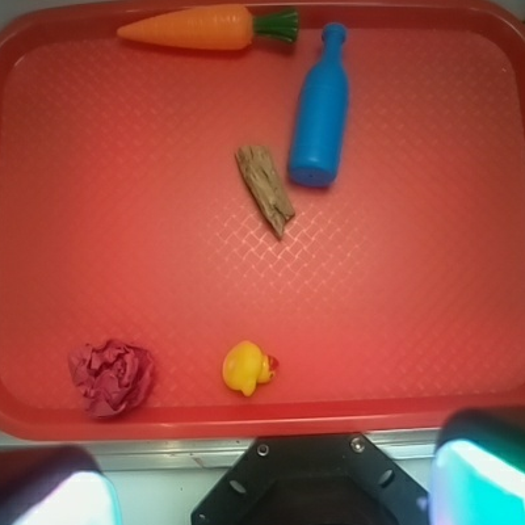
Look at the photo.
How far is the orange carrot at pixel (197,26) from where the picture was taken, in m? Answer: The camera sees the orange carrot at pixel (197,26) at a depth of 0.263 m.
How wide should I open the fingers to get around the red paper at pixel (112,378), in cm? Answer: The real-world width of the red paper at pixel (112,378) is close to 4.5 cm.
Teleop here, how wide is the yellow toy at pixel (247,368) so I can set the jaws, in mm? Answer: The width of the yellow toy at pixel (247,368) is 29 mm.
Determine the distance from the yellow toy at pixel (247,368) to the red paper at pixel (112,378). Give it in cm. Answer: The segment joining the yellow toy at pixel (247,368) and the red paper at pixel (112,378) has a length of 7.5 cm.
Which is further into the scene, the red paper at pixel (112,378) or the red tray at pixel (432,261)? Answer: Between the red paper at pixel (112,378) and the red tray at pixel (432,261), the more distant from the lens is the red tray.
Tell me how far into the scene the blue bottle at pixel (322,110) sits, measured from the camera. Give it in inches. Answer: Measured from the camera, the blue bottle at pixel (322,110) is 10.0 in away.
